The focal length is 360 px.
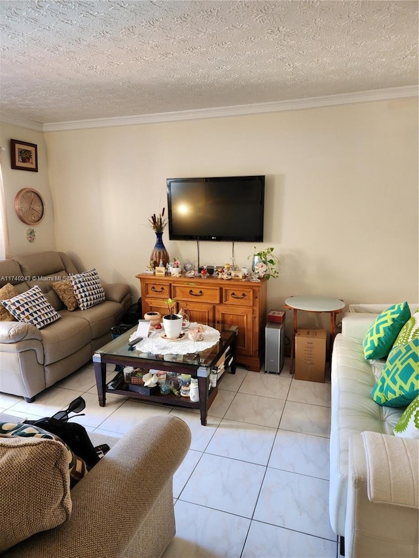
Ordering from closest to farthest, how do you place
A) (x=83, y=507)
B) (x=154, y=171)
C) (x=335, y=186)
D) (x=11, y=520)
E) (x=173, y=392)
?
(x=11, y=520), (x=83, y=507), (x=173, y=392), (x=335, y=186), (x=154, y=171)

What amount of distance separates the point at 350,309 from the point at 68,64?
287 centimetres

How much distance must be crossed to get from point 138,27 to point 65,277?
107 inches

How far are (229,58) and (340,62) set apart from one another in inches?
29.2

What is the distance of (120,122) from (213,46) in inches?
77.0

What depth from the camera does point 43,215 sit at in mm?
4172

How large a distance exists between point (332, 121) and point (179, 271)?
1952mm

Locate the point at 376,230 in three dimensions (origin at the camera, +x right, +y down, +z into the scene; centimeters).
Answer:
(147, -43, 319)

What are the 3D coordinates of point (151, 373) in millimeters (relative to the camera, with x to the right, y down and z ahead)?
(-450, 732, 2799)

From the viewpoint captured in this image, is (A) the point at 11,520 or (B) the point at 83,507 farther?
(B) the point at 83,507

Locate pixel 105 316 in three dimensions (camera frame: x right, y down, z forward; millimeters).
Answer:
(-1032, 375, 3562)

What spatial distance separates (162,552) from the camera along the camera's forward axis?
5.19 feet

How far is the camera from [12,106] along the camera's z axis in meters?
3.37

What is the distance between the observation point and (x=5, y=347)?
274 cm

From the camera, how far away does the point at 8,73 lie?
254cm

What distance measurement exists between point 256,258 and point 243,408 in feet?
4.50

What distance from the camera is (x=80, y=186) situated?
13.6 feet

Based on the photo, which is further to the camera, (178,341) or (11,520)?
(178,341)

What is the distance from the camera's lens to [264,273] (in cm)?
336

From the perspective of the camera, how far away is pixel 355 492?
1210 millimetres

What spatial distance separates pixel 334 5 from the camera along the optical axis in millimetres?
1684

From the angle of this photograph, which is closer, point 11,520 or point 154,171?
point 11,520

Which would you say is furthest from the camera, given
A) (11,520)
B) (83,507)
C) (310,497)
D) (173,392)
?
(173,392)
